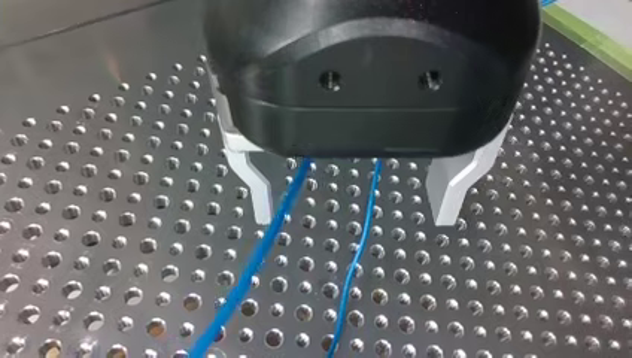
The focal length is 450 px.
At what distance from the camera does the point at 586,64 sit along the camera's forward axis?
0.437m

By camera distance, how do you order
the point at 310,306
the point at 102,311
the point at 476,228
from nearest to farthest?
the point at 102,311
the point at 310,306
the point at 476,228

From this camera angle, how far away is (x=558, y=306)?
10.73 inches

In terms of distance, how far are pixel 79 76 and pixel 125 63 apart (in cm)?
3.1

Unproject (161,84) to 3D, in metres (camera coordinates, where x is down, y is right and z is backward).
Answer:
(-0.074, -0.108, -0.307)

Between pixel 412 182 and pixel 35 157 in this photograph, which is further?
pixel 412 182

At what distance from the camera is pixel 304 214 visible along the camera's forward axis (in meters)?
0.272

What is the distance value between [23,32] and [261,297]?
248 mm

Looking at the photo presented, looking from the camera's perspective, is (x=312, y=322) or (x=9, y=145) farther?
(x=9, y=145)

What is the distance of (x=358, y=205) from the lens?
284 mm

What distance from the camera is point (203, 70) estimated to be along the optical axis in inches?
12.75

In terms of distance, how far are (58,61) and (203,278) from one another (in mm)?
183

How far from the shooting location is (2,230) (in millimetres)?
231

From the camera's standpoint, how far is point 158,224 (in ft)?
0.825

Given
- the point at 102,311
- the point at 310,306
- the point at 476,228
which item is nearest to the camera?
the point at 102,311

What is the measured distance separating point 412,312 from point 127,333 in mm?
146

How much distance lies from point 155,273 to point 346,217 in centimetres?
11.3

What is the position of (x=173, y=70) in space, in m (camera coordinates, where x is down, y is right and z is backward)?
(-0.085, -0.103, -0.317)

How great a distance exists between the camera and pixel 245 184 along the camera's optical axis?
0.902ft

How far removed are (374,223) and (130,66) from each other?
19.7 centimetres

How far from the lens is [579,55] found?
17.46 inches

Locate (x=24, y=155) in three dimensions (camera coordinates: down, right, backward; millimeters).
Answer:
(-21, -166, -255)

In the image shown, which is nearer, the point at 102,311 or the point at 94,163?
the point at 102,311
